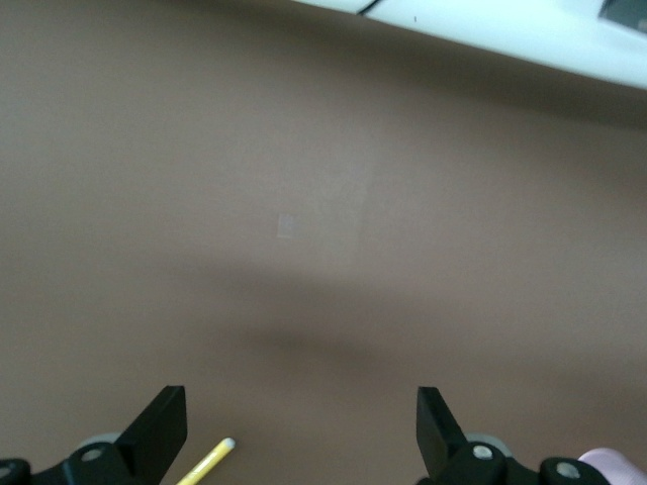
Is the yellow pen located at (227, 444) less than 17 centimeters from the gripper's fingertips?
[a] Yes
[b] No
b
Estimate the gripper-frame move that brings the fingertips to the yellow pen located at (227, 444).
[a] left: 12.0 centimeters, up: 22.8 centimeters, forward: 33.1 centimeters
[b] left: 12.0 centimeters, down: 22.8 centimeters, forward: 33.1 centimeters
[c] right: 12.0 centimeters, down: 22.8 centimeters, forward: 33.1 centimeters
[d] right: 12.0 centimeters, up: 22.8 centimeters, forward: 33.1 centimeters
b
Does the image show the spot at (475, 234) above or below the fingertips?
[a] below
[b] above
b
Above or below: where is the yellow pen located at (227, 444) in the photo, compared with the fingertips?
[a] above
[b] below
b
